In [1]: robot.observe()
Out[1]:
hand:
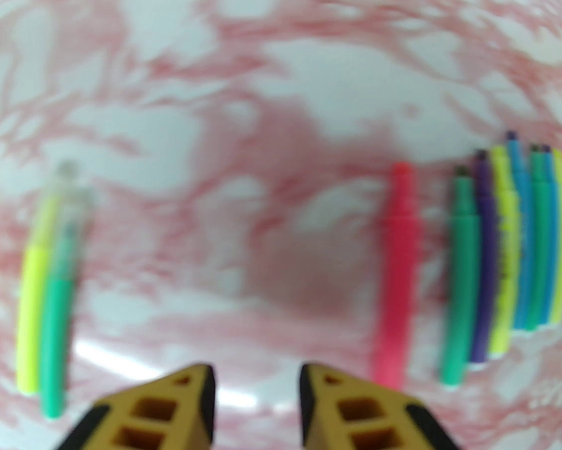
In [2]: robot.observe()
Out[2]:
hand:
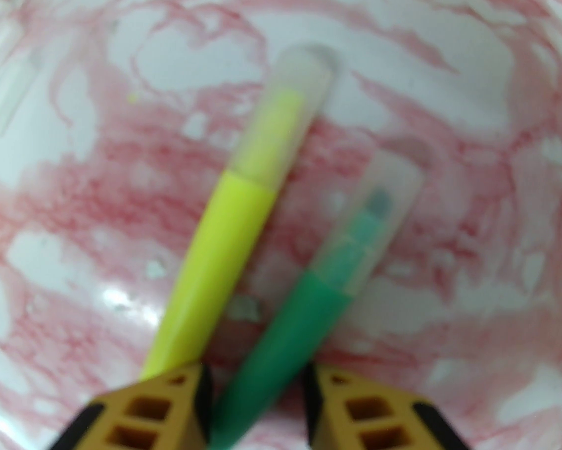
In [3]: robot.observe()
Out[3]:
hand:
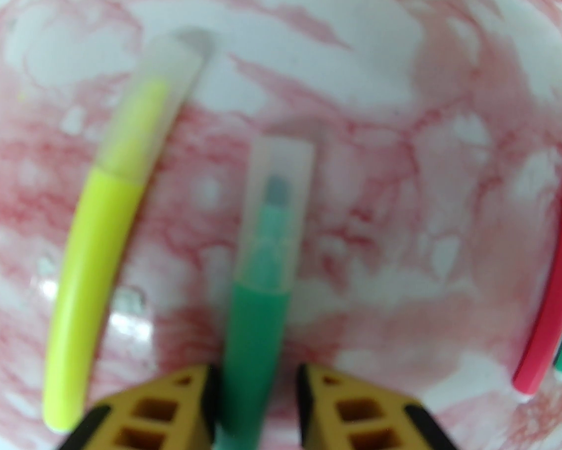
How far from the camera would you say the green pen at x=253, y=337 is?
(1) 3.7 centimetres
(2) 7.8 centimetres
2
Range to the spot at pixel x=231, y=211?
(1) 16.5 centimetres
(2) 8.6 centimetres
2
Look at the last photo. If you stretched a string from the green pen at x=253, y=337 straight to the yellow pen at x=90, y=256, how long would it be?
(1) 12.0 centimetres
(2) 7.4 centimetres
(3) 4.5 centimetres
3
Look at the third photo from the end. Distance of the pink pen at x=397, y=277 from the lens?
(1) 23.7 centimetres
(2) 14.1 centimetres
2
